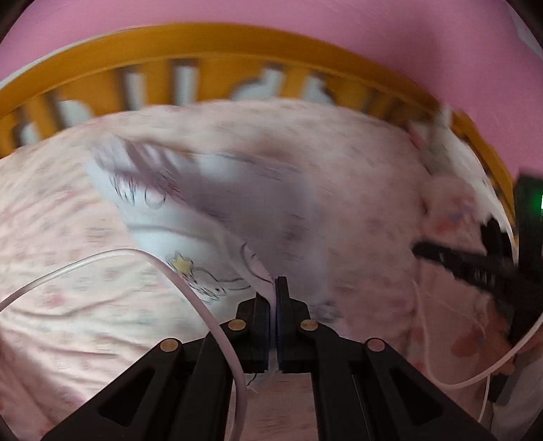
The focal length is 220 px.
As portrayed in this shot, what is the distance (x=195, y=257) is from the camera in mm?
138

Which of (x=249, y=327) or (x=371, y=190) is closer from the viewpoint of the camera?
(x=249, y=327)

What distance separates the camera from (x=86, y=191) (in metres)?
0.21

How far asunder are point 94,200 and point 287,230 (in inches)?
9.94

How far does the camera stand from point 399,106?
1.493 ft

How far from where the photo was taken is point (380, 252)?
0.32 meters

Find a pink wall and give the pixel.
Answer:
(270, 11)

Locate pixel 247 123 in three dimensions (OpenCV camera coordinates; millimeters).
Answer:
(-38, -159, 330)

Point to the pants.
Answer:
(213, 216)

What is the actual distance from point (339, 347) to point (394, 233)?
1.130ft

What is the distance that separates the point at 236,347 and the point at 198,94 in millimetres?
375

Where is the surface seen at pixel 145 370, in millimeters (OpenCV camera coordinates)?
(-43, 51, 51)

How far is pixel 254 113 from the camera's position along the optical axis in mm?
340

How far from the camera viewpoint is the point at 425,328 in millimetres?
256

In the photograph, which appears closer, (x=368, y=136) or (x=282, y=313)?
(x=282, y=313)

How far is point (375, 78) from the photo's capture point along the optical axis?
364 millimetres

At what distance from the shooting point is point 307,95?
39.0cm

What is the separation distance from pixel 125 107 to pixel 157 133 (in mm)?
108

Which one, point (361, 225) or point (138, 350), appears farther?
point (361, 225)
